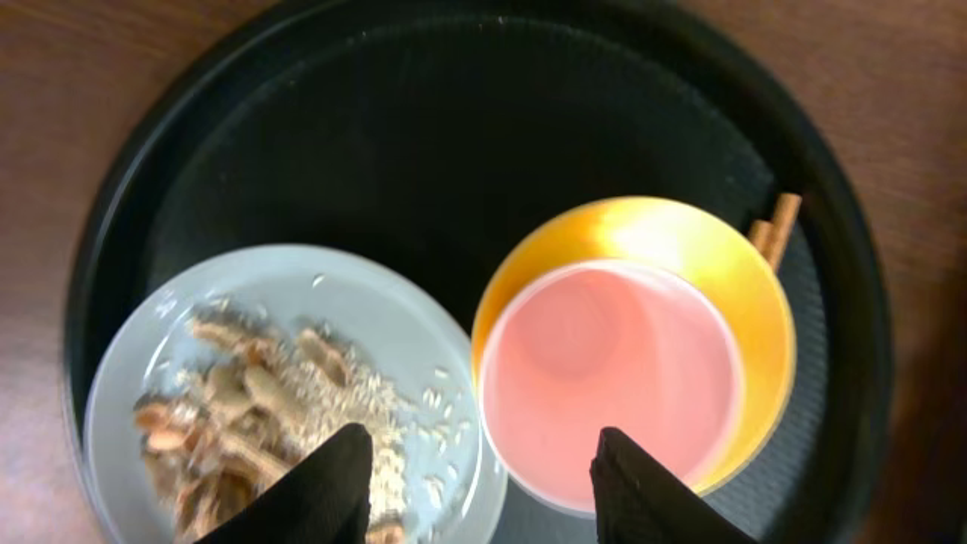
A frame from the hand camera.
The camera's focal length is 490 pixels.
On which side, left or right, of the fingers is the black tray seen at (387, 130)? left
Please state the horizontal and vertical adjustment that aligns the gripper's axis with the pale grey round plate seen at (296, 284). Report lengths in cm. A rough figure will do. left 8 cm; down 3 cm
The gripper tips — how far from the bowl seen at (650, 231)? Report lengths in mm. approximately 116 mm
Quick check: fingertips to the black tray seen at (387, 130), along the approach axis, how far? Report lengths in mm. approximately 159 mm
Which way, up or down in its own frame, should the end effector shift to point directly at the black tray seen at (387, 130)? up
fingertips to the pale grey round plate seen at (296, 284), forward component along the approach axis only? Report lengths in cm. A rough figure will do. approximately 13 cm
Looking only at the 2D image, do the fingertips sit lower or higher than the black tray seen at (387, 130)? lower
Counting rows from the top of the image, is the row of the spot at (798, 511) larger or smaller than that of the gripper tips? larger
